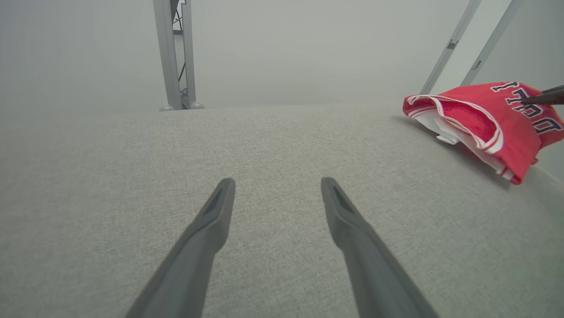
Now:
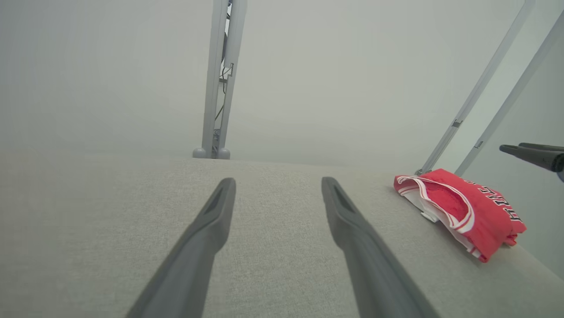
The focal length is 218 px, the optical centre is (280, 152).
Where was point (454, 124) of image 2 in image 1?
[449, 46]
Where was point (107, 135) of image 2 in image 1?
[50, 106]
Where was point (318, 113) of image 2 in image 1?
[302, 46]
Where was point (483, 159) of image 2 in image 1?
[481, 80]
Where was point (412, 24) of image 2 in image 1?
out of view
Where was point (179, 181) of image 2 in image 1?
[130, 141]
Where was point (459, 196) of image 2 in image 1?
[482, 113]
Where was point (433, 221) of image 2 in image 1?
[453, 144]
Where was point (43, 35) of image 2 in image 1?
out of view
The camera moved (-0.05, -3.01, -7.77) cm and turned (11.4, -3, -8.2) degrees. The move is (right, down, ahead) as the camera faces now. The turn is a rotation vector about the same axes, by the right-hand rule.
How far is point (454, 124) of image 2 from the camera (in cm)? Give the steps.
In image 1: (449, 46)
Lens distortion: too large to triangulate
Estimated depth ≈ 94.9 cm
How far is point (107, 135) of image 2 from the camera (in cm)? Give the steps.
In image 1: (50, 106)
Lens distortion: too large to triangulate
Estimated depth ≈ 55.8 cm
